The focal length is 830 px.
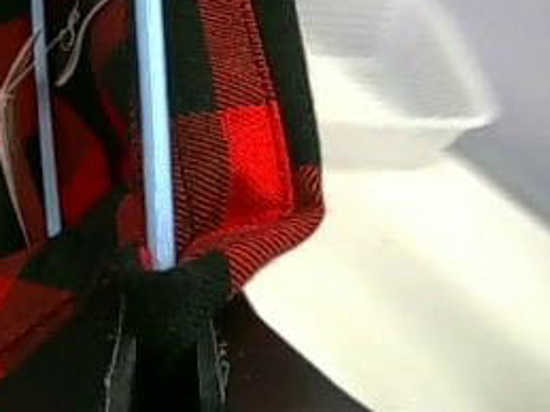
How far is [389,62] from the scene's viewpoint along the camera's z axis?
1.084 metres

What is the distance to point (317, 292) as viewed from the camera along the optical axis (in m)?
0.818

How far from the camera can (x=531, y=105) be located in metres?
1.042

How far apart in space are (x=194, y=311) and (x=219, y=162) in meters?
0.034

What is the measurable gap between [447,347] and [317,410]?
0.761 m

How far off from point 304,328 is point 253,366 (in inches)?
27.79

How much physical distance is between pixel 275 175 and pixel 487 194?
0.865m

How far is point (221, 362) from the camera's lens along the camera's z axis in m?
0.089

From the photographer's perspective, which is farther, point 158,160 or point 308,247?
point 308,247

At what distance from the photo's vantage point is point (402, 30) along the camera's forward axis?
1.081m

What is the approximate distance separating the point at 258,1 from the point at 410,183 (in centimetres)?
81.9

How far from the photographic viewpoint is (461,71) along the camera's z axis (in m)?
0.984

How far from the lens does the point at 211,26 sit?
14.0cm

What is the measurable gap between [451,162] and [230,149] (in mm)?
880

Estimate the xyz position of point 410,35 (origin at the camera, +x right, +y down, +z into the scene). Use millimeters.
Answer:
(171, -219, 1068)

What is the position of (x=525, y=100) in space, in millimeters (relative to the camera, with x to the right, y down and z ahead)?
(303, -130, 1044)

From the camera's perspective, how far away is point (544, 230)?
947mm

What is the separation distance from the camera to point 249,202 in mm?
130

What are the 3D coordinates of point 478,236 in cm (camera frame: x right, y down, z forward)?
(21.4, 3.1, 91.5)
